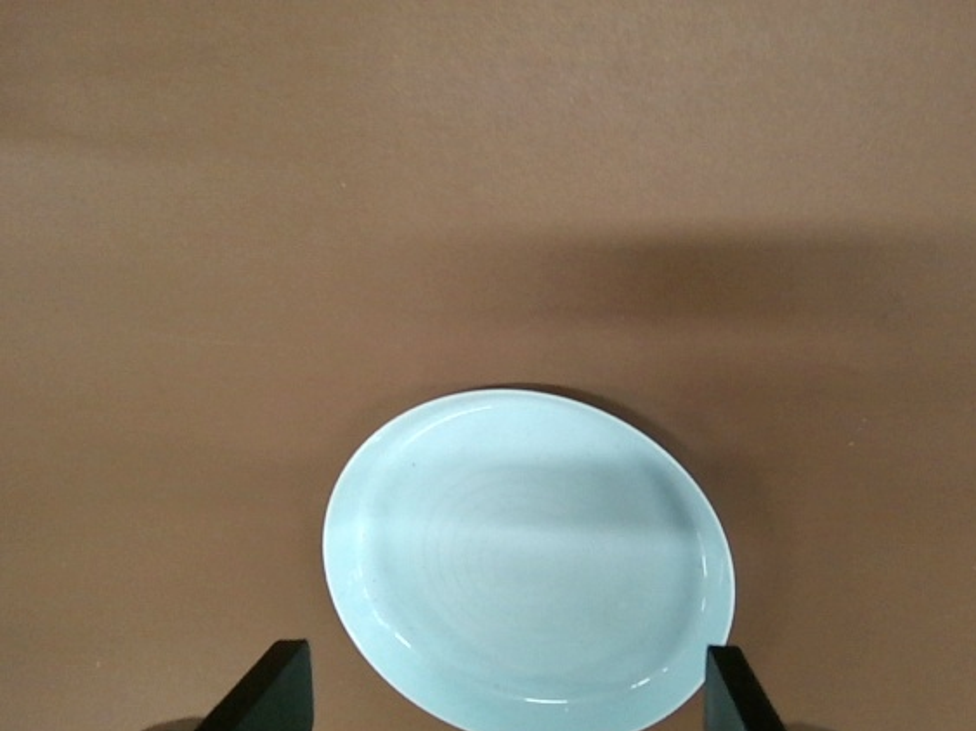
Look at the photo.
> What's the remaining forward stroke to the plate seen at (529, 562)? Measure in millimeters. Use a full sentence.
The axial distance from the jaws to the plate seen at (529, 562) is 145 millimeters.
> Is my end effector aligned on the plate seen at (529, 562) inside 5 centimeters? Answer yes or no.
yes
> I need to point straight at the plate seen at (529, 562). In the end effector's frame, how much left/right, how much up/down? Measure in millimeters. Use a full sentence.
To center the plate seen at (529, 562) on the tool axis, the gripper moves 1 millimeter to the left and 24 millimeters down.
